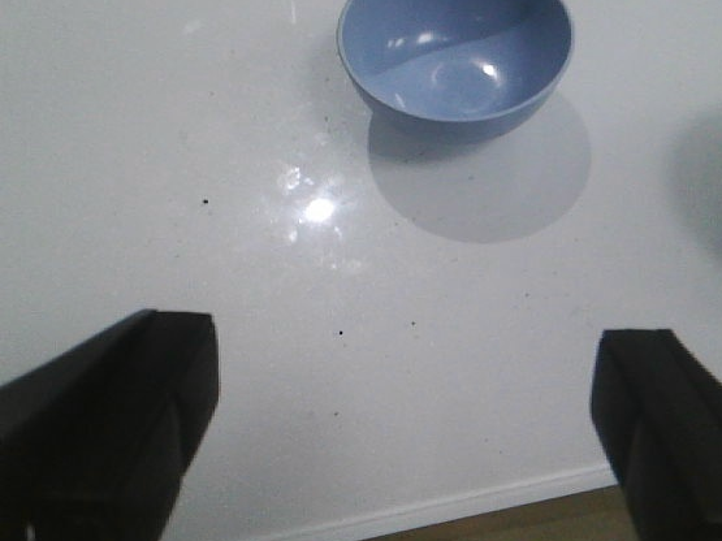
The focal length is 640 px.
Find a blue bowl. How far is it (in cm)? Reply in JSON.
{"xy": [455, 39], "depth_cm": 42.4}
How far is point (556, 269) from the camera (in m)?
0.349
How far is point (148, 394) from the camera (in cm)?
8.5
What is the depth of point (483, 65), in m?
0.421
